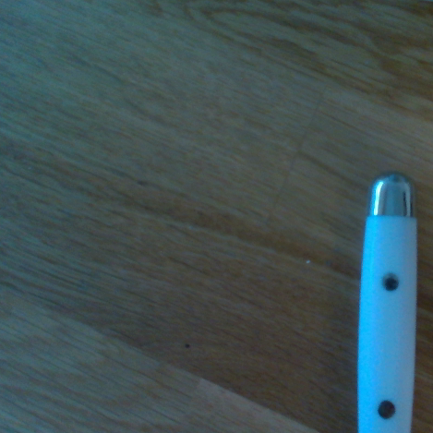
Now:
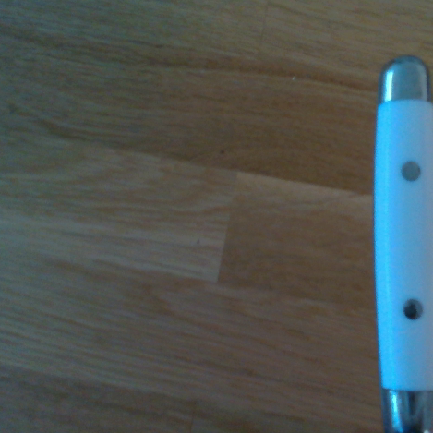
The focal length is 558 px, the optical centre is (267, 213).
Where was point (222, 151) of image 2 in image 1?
[187, 344]
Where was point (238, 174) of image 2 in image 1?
[202, 383]
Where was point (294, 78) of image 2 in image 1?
[310, 262]
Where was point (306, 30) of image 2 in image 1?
[340, 200]
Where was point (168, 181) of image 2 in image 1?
[106, 369]
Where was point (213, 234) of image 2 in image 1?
out of view
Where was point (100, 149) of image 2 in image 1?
[31, 304]
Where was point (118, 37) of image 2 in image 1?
[93, 162]
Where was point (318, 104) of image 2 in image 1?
[337, 308]
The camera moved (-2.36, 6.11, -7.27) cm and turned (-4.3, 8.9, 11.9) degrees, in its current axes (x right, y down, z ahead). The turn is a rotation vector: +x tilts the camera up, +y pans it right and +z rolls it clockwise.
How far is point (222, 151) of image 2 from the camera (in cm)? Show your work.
In image 1: (187, 344)
Lens distortion: small
With the camera's turn undone = (187, 344) rotated by (4.3, -8.9, -11.9) degrees = (124, 327)
Shift in y = 327 - 151 = 176 px
Pixels from centre = 327 - 213 = 114 px
Depth = (focal length * move down - pixels from centre * move ahead) / shift = (558 * 6.11 - 114 * (-7.27)) / 176 = (3409.38 - (-828.78)) / 176 = 4238.16 / 176 = 24.1 cm
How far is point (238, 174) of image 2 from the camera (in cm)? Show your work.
In image 1: (202, 383)
Lens distortion: small
With the camera's turn undone = (202, 383) rotated by (4.3, -8.9, -11.9) degrees = (148, 361)
Shift in y = 361 - 174 = 187 px
Pixels from centre = 361 - 213 = 148 px
Depth = (focal length * move down - pixels from centre * move ahead) / shift = (558 * 6.11 - 148 * (-7.27)) / 187 = (3409.38 - (-1075.96)) / 187 = 4485.34 / 187 = 24.0 cm
